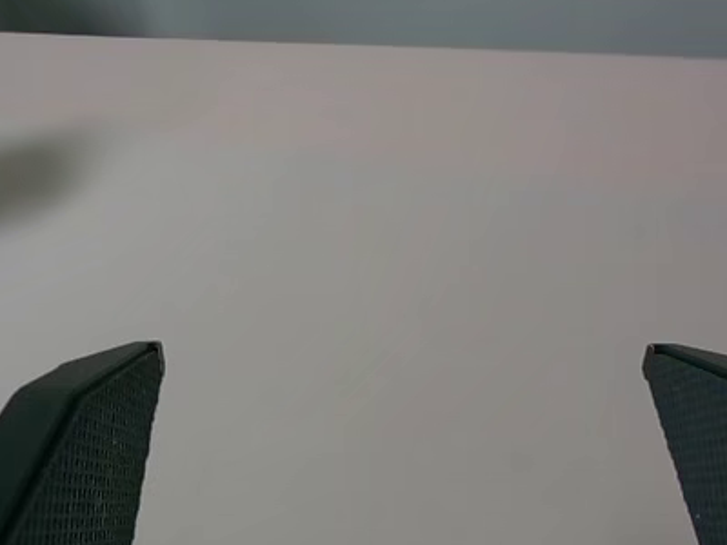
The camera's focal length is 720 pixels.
Camera-to-point at (687, 369) range?
Options: 9.3 cm | 4.5 cm
9.3 cm

Taking 10 cm as the threshold, is the point at (91, 418) beyond it from the camera?
Options: No | Yes
No

How far away from the viewer does the point at (15, 227) sit?
Options: 22.0 cm | 37.7 cm
37.7 cm

From the camera's point of view, is the point at (9, 229) or the point at (120, 13) farther away?
Options: the point at (120, 13) | the point at (9, 229)
the point at (120, 13)

